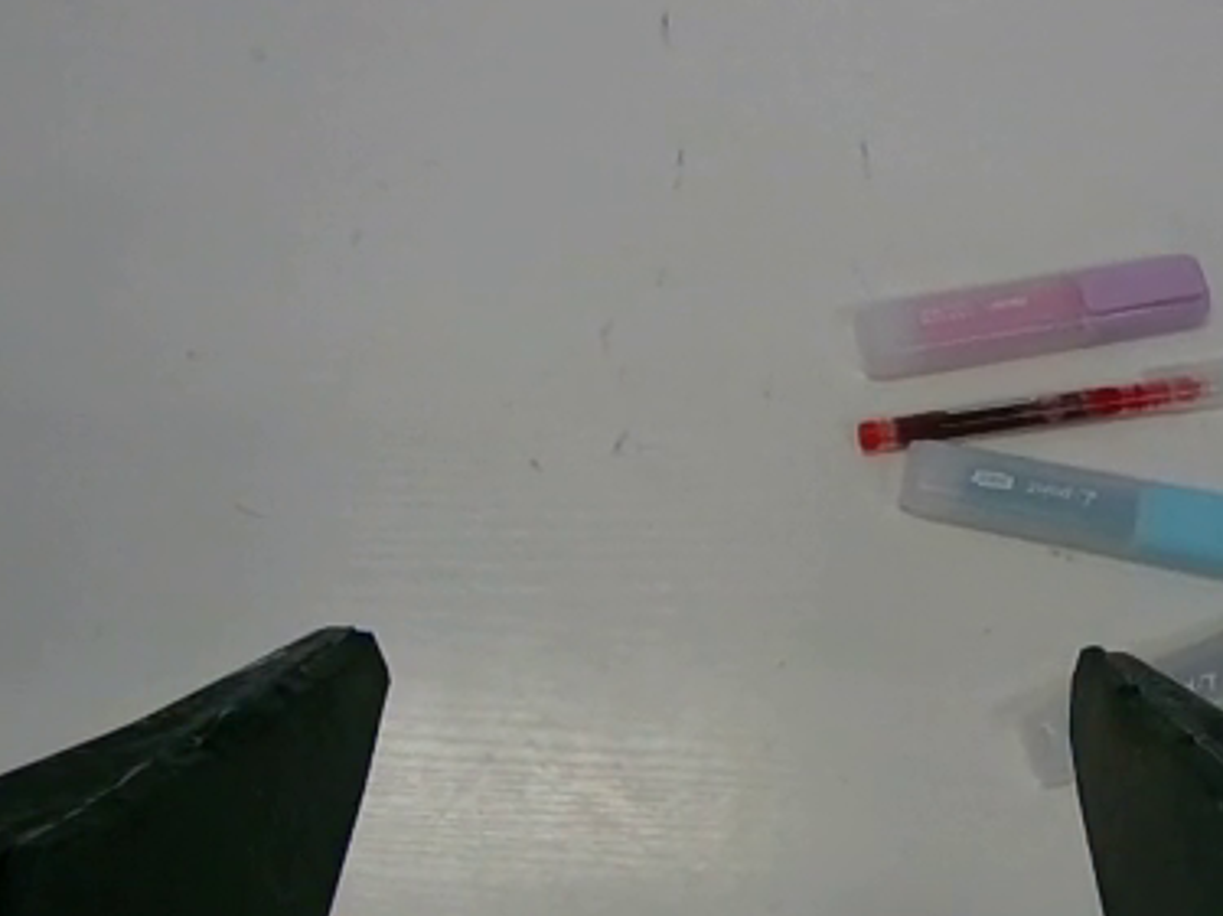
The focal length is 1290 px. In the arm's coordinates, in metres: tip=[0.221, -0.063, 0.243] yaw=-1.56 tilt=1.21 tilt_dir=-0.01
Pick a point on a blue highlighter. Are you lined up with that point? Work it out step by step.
Blue highlighter: pixel (1214, 532)
Spot straight below the gripper: (694, 845)
Offset right in the picture: about 0.155 m
Offset up in the picture: about 0.093 m
Picture right, in the arm's axes = (cos(yaw), sin(yaw)) = (cos(-1.56), sin(-1.56)) = (0.011, -1.000)
Picture up, in the arm's axes = (-sin(yaw), cos(yaw)) = (1.000, 0.011)
Move = offset right * picture right + offset up * picture up = 0.155 * (0.011, -1.000) + 0.093 * (1.000, 0.011) = (0.095, -0.154) m
Target = tip + move = (0.221, -0.063) + (0.095, -0.154) = (0.316, -0.217) m
Length of the move = sqrt(0.095^2 + (-0.154)^2) = 0.181 m
Lined up (within 0.02 m)? 0.181 >= 0.02, so no
